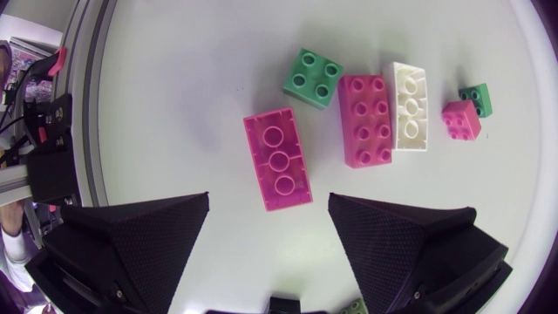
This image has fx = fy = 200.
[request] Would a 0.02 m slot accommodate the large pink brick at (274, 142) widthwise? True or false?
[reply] false
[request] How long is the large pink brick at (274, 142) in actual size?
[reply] Best guess, 0.062 m.
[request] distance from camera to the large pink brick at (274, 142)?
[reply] Looks like 0.124 m.
